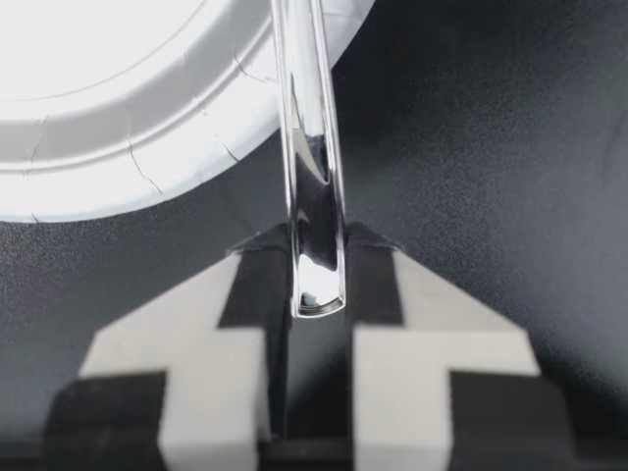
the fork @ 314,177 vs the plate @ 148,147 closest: The fork.
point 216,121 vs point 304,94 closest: Point 304,94.
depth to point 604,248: 17.7cm.
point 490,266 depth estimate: 18.7cm.
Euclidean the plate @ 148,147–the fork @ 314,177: 7.3cm.
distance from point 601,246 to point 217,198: 11.2cm.
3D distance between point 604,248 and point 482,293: 3.7cm.
